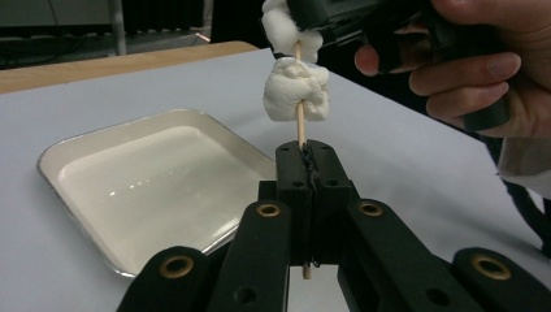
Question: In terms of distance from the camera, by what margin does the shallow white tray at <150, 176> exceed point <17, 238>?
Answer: 6.1 cm

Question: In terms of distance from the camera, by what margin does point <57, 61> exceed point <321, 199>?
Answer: 140.6 cm

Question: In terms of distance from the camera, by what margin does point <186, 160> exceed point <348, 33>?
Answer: 9.2 cm

